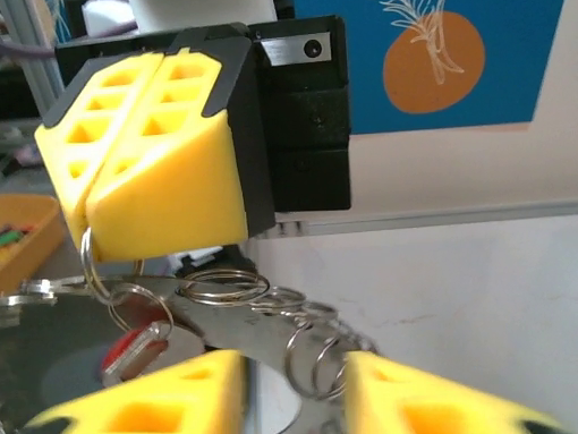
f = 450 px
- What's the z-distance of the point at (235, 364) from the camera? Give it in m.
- 0.084 metres
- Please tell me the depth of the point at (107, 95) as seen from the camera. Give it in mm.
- 116 millimetres
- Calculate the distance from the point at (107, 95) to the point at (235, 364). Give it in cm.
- 7.8 centimetres
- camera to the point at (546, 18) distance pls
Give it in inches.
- 26.2 inches
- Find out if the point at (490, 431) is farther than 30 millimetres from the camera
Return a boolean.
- True
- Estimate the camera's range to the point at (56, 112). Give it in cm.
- 11.4 centimetres
